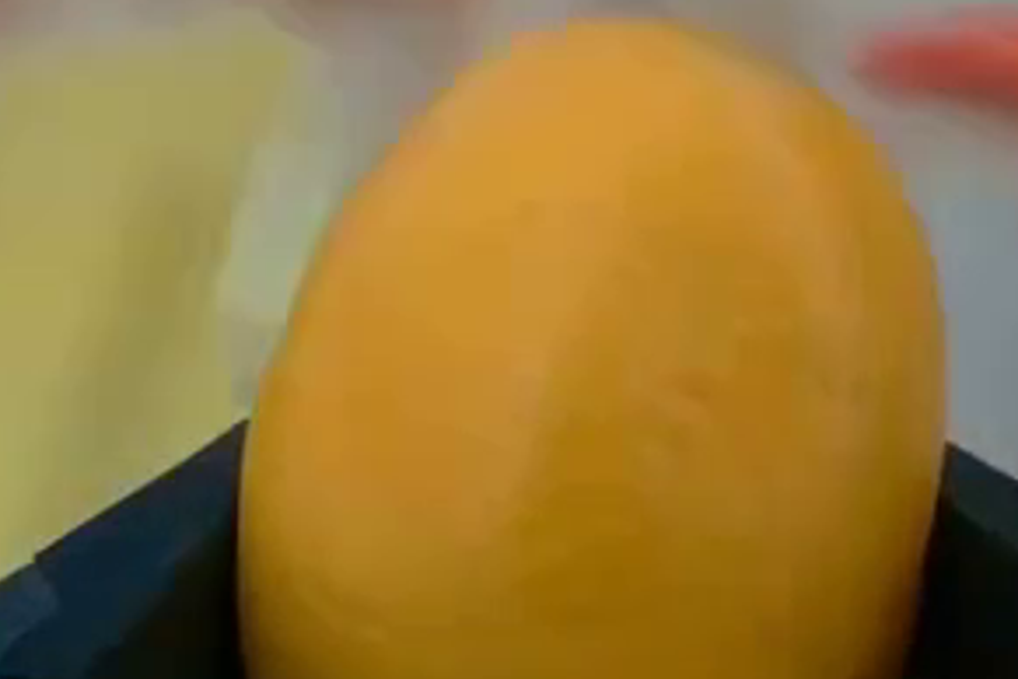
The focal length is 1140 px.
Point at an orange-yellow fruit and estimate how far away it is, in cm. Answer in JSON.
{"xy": [589, 456], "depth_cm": 7.4}
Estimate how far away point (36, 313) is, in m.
0.35
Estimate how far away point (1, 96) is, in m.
0.31
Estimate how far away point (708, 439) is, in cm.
7.5
